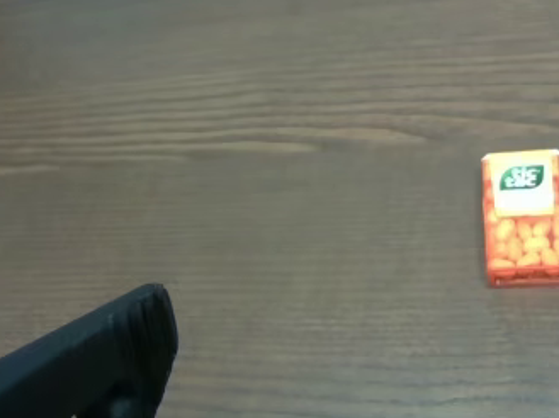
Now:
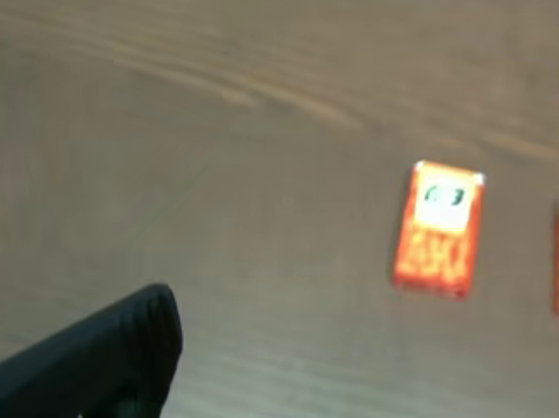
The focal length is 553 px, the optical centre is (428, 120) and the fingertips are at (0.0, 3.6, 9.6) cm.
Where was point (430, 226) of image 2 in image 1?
[515, 214]
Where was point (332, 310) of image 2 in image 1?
[430, 329]
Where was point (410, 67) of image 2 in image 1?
[456, 72]
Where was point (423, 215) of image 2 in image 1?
[504, 204]
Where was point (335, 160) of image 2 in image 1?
[400, 178]
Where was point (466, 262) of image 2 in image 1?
out of view
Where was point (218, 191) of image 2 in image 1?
[288, 239]
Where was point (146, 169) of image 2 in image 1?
[216, 237]
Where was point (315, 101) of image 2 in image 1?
[368, 129]
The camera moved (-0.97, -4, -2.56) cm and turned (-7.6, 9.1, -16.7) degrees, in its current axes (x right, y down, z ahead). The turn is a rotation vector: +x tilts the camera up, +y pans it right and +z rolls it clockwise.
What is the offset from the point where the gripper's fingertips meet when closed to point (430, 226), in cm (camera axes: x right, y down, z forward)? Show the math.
Match in image 1: (515, 214)
Lens distortion: small
Without the rotation = (515, 214) rotated by (7.6, -9.1, 16.7) degrees = (408, 148)
Parallax in y = 148 - 226 = -78 px
Pixels from centre = 148 - 120 = 28 px
Depth = (focal length * move down - pixels from centre * move ahead) / parallax = (553 * (-4) - 28 * (-2.56)) / (-78) = (-2212 - (-71.68)) / (-78) = -2140.32 / (-78) = 27.4 cm
Right of the camera = (x - centre x) * depth / focal length = (430 - 428) * 27.4 / 553 = 0.1 cm
Down from the camera = (y - centre y) * depth / focal length = (226 - 120) * 27.4 / 553 = 5.3 cm
Offset = (right, down, depth) - fingertips = (0.1, 5.3, 27.4) - (0.0, 3.6, 9.6) = (0.1, 1.7, 17.8) cm
Between the fingers? no
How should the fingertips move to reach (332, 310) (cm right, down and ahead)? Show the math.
Match in image 1: (430, 329)
Lens distortion: small
Without the rotation = (430, 329) rotated by (7.6, -9.1, 16.7) degrees = (295, 232)
Parallax in y = 232 - 310 = -78 px
Pixels from centre = 232 - 120 = 112 px
Depth = (focal length * move down - pixels from centre * move ahead) / parallax = (553 * (-4) - 112 * (-2.56)) / (-78) = (-2212 - (-286.72)) / (-78) = -1925.28 / (-78) = 24.7 cm
Right of the camera = (x - centre x) * depth / focal length = (332 - 428) * 24.7 / 553 = -4.3 cm
Down from the camera = (y - centre y) * depth / focal length = (310 - 120) * 24.7 / 553 = 8.5 cm
Offset = (right, down, depth) - fingertips = (-4.3, 8.5, 24.7) - (0.0, 3.6, 9.6) = (-4.3, 4.9, 15.1) cm
Between the fingers? no
